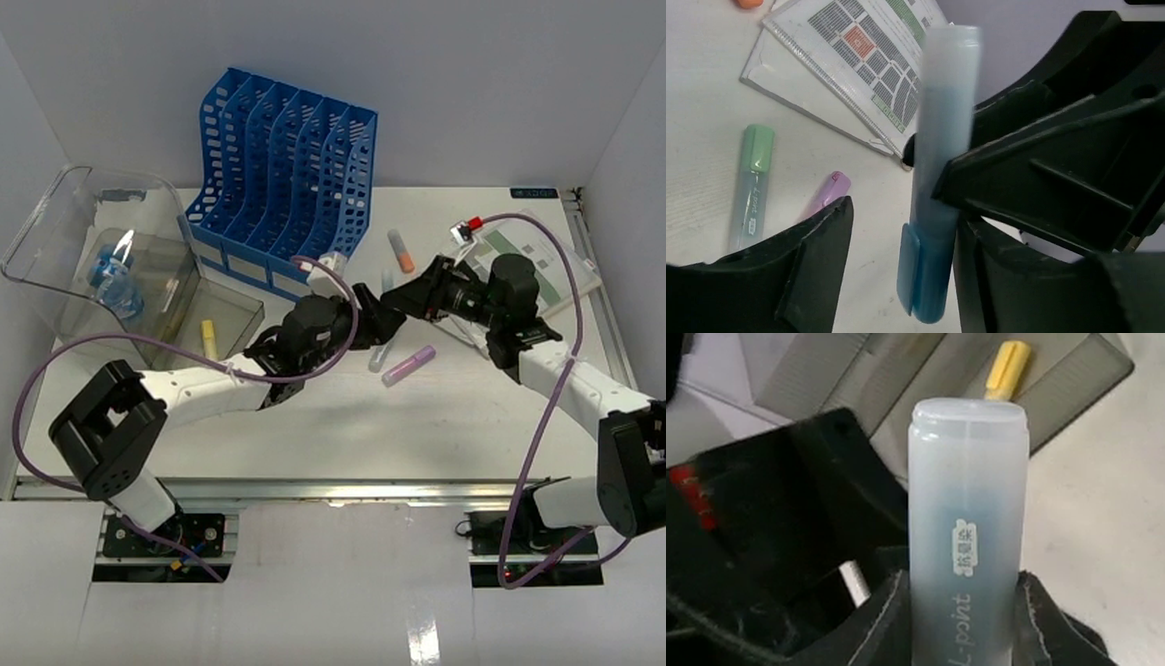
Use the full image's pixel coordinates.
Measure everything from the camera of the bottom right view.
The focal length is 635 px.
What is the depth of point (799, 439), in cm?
20.1
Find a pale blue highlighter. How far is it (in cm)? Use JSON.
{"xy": [965, 545], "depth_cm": 12.3}
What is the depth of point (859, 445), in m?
0.208
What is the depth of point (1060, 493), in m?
0.441
